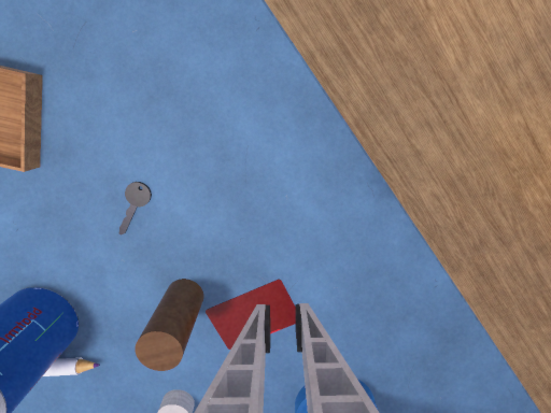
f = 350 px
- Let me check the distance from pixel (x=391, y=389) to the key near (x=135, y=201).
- 33.6 centimeters
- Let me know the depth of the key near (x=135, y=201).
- 32.3 centimeters
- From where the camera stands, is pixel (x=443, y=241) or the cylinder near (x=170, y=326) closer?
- The cylinder near (x=170, y=326)
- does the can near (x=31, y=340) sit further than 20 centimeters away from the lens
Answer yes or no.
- Yes
